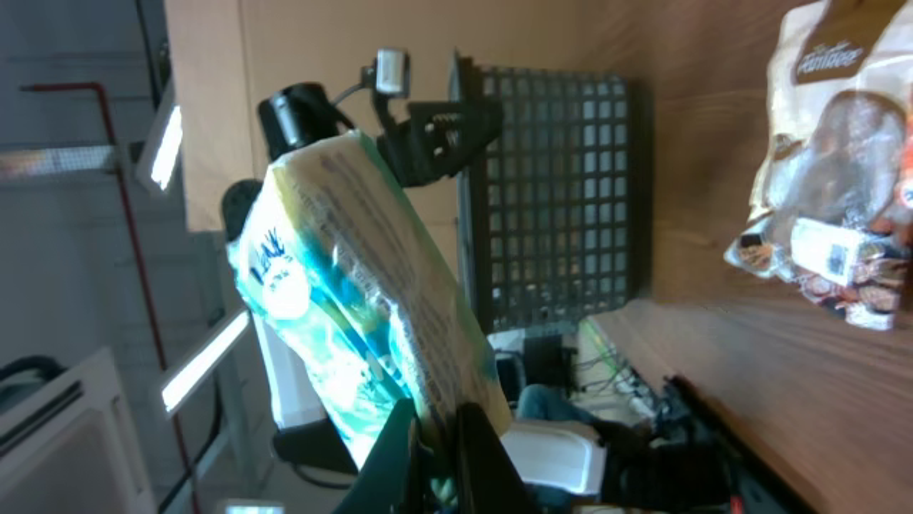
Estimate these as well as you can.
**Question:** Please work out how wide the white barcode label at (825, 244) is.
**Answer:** 4.7 centimetres

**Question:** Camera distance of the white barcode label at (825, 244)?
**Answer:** 33.3 centimetres

